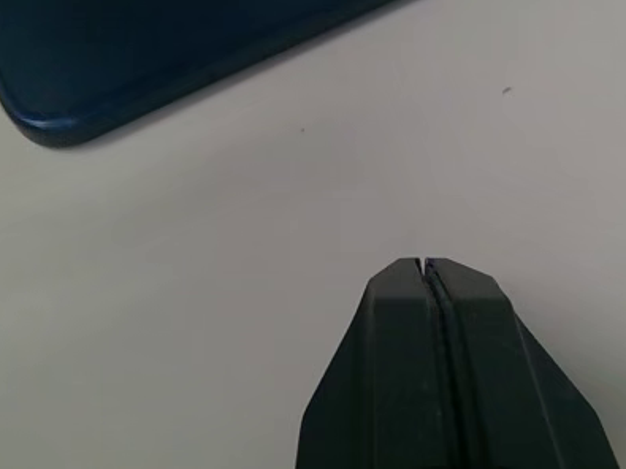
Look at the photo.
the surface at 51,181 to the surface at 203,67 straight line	4.1 cm
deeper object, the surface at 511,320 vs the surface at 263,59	the surface at 263,59
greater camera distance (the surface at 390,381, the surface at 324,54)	the surface at 324,54
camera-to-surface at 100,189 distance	13.4 cm
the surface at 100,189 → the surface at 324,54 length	5.9 cm
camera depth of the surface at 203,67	14.3 cm
